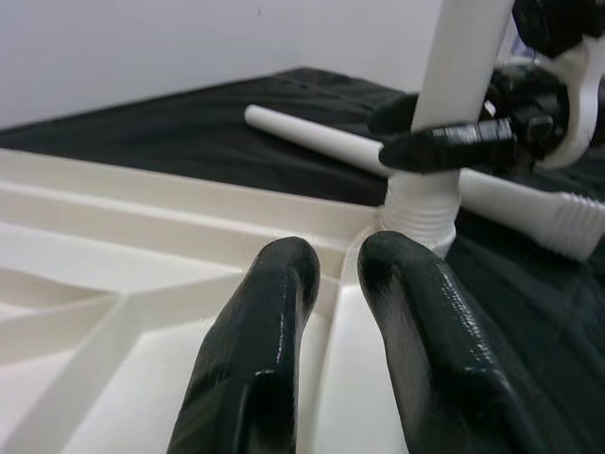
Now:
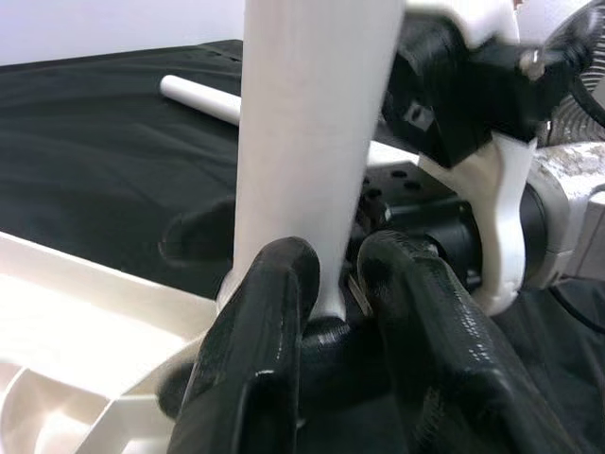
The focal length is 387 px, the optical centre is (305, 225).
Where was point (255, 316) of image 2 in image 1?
on the gripper
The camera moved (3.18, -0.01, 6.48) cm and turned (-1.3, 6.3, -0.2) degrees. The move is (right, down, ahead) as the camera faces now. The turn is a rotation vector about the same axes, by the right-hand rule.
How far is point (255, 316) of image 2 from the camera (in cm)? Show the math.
Same point in image 1: it moves with the camera, so can't triangulate
Estimated depth ≈ 6.5 cm
